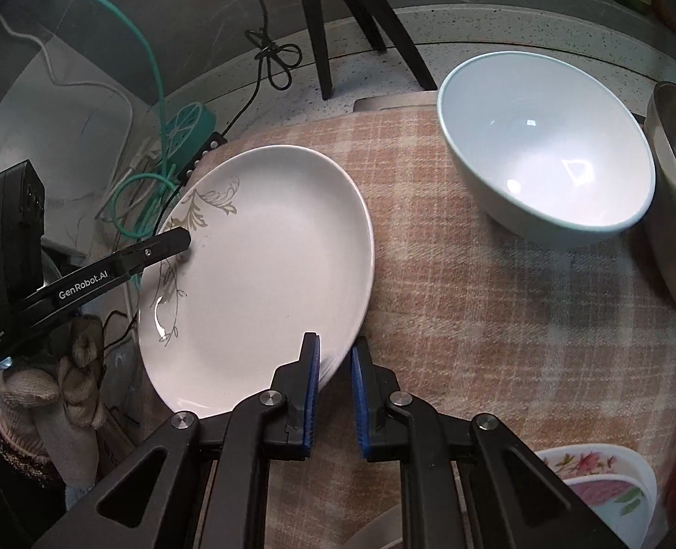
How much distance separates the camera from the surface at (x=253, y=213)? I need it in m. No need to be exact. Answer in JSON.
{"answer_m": 0.19}
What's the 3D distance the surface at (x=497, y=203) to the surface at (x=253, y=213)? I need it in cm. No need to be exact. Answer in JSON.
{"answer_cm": 15}
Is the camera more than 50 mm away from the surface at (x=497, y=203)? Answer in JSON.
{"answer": true}
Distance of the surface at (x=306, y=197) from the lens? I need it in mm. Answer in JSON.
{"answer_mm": 167}
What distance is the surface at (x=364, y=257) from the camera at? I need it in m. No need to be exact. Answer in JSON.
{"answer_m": 0.13}
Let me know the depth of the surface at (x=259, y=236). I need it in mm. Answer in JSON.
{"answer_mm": 184}
